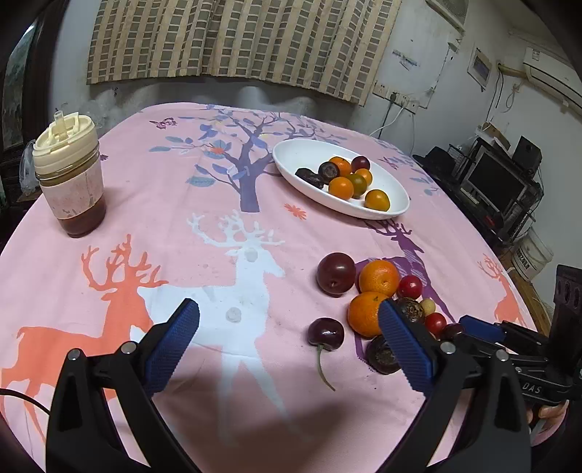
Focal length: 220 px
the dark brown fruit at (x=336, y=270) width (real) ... 0.037 meters.
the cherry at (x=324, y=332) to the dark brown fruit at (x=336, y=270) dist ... 0.060 meters.
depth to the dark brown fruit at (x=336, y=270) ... 0.196 meters.
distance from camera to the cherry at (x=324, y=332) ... 0.158 meters.
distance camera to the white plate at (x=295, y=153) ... 0.406 meters.
